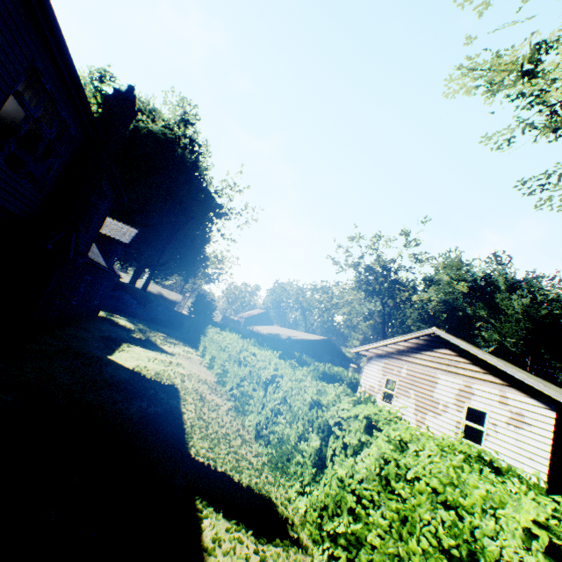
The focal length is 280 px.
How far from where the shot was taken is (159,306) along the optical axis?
3559 cm

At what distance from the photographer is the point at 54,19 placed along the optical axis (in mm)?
5121

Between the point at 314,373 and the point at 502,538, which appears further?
the point at 314,373

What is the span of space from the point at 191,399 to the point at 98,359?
147 inches

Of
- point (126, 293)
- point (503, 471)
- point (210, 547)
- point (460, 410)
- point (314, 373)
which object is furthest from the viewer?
point (126, 293)

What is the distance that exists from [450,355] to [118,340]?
17.7m

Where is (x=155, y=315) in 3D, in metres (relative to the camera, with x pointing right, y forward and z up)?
(-15.41, 34.59, -4.27)

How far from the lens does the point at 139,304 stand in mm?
34906

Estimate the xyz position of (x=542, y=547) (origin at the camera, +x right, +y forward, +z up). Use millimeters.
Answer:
(2355, 2533, -2403)

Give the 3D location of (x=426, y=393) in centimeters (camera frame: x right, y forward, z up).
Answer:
(754, 1459, -586)

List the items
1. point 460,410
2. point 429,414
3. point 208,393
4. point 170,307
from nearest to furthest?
point 208,393 < point 460,410 < point 429,414 < point 170,307

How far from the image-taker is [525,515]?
109 inches

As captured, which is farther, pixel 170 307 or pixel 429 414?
pixel 170 307

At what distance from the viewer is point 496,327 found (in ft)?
180

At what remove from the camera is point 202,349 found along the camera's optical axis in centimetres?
2027

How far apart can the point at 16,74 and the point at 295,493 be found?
32.6 feet

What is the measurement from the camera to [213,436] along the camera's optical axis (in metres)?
7.39

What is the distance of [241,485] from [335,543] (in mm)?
2109

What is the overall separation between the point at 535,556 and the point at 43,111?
13.4 meters

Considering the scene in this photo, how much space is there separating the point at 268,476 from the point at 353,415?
279cm

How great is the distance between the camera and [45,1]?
4793 millimetres

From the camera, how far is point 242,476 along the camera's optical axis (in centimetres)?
591

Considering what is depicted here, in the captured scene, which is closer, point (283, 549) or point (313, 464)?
point (283, 549)
